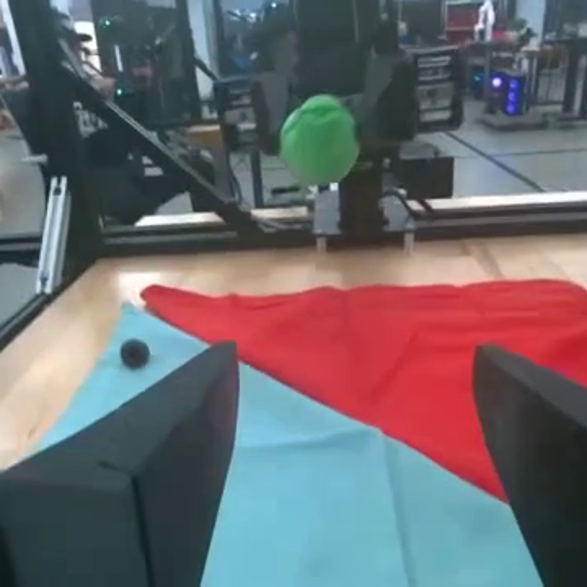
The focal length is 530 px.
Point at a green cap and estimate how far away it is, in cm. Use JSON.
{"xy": [318, 132], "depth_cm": 31.3}
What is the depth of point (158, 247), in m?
0.70
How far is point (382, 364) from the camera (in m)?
0.41
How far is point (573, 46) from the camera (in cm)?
432.4
